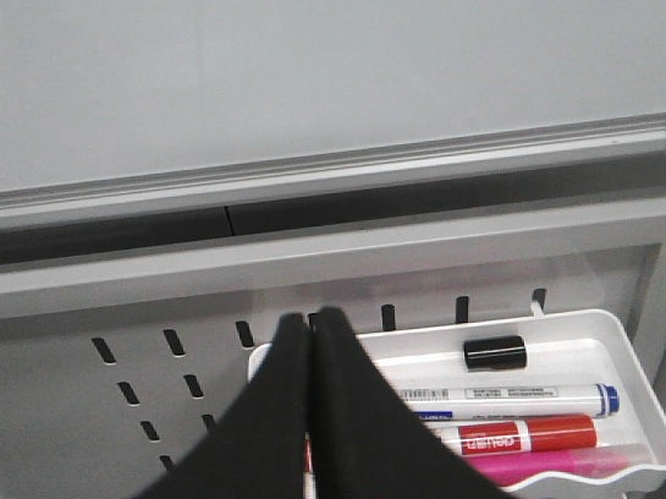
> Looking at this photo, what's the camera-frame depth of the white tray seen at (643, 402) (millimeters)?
Approximately 285 mm.
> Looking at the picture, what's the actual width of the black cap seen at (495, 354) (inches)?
Around 0.7 in across.
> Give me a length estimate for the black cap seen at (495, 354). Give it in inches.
It measures roughly 1.2 in.
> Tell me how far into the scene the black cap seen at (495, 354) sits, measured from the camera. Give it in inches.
Approximately 12.6 in.
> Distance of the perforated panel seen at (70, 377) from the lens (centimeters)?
Looks like 35.4 cm.
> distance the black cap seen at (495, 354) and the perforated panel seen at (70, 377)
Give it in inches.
Roughly 9.6 in in a straight line.
